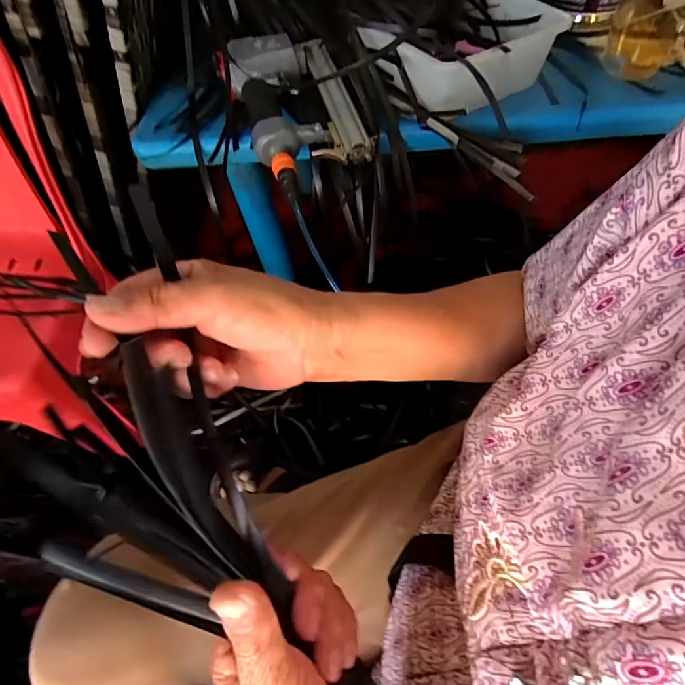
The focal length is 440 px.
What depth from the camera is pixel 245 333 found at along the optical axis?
0.24 meters

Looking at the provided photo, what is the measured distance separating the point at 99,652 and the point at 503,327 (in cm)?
36.9

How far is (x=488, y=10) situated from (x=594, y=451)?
0.65 metres

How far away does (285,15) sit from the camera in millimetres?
624

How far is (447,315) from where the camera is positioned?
1.012ft

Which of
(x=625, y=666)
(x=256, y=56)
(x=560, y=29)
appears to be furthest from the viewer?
(x=256, y=56)

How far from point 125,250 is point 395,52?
25.59 inches

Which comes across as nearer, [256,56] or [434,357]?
[434,357]

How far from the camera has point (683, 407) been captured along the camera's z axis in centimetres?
15.1

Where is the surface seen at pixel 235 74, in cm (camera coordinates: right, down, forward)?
(-14.2, -35.6, 57.7)

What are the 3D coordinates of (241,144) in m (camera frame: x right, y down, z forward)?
(-0.134, -0.264, 0.581)

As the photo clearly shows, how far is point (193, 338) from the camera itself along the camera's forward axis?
23.9 centimetres

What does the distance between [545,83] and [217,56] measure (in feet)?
1.44

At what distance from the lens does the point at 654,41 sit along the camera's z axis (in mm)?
554

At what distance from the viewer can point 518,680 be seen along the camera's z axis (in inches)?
8.31

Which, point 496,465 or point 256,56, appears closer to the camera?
point 496,465

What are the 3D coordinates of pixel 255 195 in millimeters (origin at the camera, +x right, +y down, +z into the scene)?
(-144, -244, 725)

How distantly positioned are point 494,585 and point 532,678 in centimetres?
4.0

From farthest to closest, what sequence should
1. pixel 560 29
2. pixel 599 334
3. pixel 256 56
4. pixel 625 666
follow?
pixel 256 56, pixel 560 29, pixel 599 334, pixel 625 666

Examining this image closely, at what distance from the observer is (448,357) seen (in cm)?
31.8

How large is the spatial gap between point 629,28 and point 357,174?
15.69 inches

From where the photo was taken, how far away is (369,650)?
1.174ft

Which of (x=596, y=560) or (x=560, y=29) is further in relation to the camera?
(x=560, y=29)
